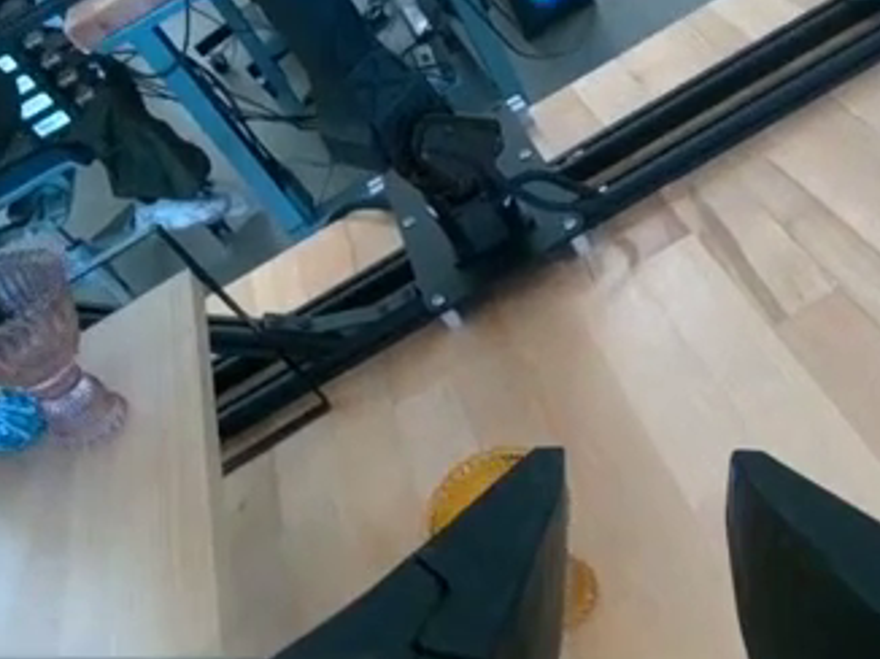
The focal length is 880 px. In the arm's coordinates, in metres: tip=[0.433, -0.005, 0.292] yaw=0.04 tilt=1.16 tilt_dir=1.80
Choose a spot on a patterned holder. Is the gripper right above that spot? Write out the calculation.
Patterned holder: pixel (17, 355)
Going straight down, the gripper lands: below the picture
Offset right in the picture ≈ -0.334 m
Offset up in the picture ≈ 0.215 m
Picture right, in the arm's axes = (cos(yaw), sin(yaw)) = (cos(0.04), sin(0.04)) = (0.999, 0.040)
Picture up, in the arm's axes = (-sin(yaw), cos(yaw)) = (-0.040, 0.999)
Move = offset right · picture right + offset up · picture up = -0.334 · (0.999, 0.040) + 0.215 · (-0.040, 0.999) = (-0.342, 0.201) m
New position = tip + move = (0.433, -0.005) + (-0.342, 0.201) = (0.091, 0.196) m
Distance to move = √((-0.342)² + 0.201²) = 0.397 m
Lined up (within 0.02 m)? 0.397 ≥ 0.02, so no
